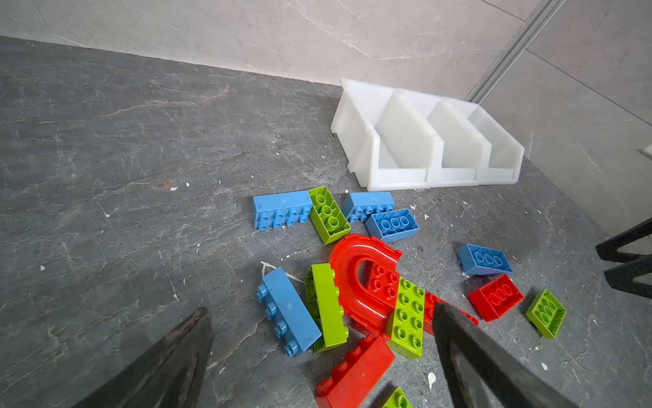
Reading the camera's view from left to right, is the gripper reached before the small green brick at pixel (x=406, y=318)?
(A) no
(B) yes
Answer: B
Suppose the small green brick at pixel (x=406, y=318) stays put and the blue brick at pixel (x=286, y=310) gets nudged toward it. Seen from the camera, does the blue brick at pixel (x=286, y=310) slide left or right?
(A) right
(B) left
Answer: A
